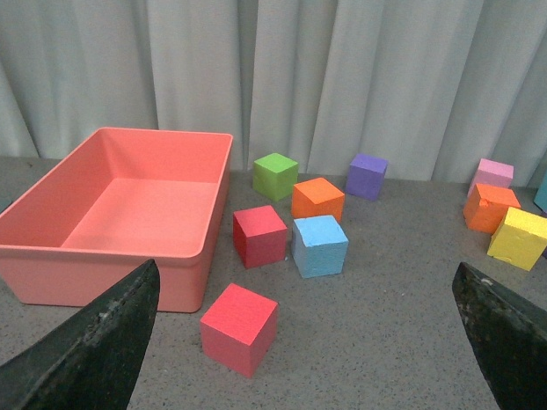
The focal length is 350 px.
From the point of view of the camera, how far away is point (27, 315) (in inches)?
16.23

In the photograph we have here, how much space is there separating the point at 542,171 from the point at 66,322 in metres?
0.911

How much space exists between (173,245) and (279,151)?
30.8 cm

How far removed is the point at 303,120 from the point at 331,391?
1.659ft

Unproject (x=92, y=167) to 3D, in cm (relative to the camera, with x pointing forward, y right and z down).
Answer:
(60.4, -31.3, -6.5)

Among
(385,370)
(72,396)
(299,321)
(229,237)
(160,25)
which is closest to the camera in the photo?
(72,396)

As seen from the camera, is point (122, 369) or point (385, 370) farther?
point (385, 370)

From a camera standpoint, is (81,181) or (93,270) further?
(81,181)

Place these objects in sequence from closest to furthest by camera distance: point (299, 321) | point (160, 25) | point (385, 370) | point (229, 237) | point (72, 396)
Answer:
point (72, 396), point (385, 370), point (299, 321), point (229, 237), point (160, 25)

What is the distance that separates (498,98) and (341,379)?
0.589 m

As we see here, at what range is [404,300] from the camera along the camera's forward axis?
46.7 cm

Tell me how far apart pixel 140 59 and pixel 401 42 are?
1.562 ft

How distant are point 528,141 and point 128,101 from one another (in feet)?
2.641

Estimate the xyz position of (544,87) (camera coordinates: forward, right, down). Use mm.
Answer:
(657, 507, -220)

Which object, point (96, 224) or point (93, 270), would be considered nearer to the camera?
point (93, 270)

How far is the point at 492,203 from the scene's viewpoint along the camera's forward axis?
1.908 feet

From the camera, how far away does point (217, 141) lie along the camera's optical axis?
0.642 m

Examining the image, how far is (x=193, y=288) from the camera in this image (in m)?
0.401

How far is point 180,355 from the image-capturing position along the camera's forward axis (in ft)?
1.249

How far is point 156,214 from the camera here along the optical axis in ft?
1.952

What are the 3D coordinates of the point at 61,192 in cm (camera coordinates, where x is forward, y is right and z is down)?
(51.1, -31.2, -1.9)

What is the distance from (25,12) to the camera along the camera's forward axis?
0.618 m

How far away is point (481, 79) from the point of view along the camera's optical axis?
65.1cm
